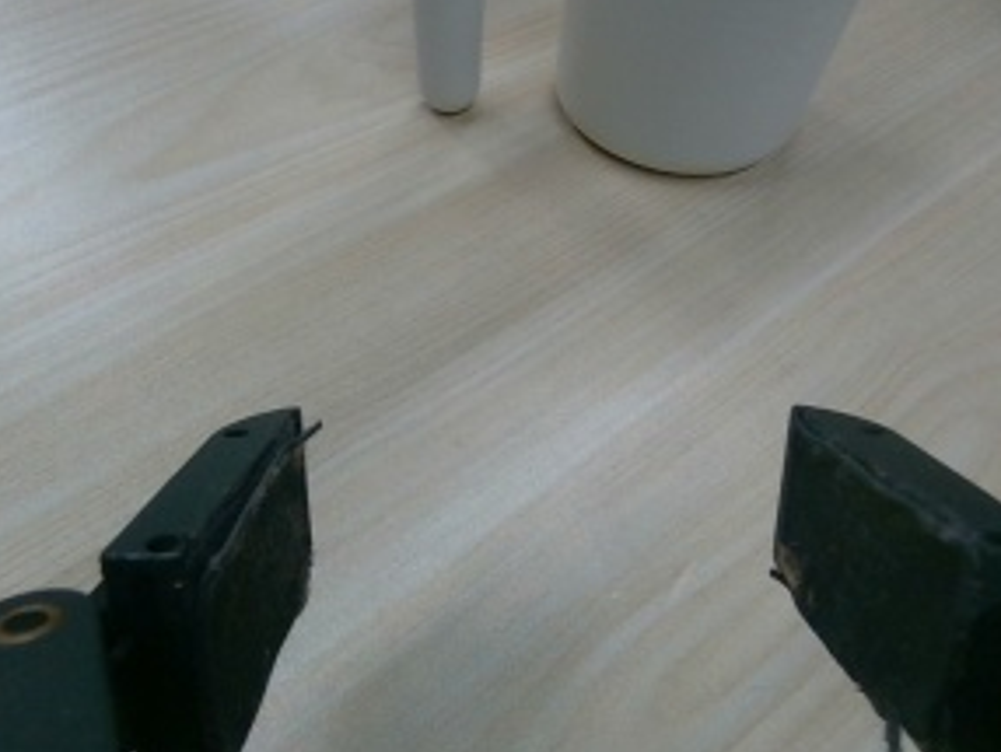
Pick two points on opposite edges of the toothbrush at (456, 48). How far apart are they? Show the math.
True size ≈ 1.7 cm
Opposite edges: (418, 48), (481, 48)
Apparent size = 481 - 418 = 63 px
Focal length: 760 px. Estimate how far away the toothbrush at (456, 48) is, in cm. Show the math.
Depth = focal length × true size / apparent size = 760 × 1.7 / 63 = 20.5 cm
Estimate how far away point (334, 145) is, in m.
0.207
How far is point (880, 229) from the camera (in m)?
0.201
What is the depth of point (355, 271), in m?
0.182
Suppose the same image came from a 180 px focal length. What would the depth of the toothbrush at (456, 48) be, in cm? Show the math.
Depth = focal length × true size / apparent size = 180 × 1.7 / 63 = 4.9 cm
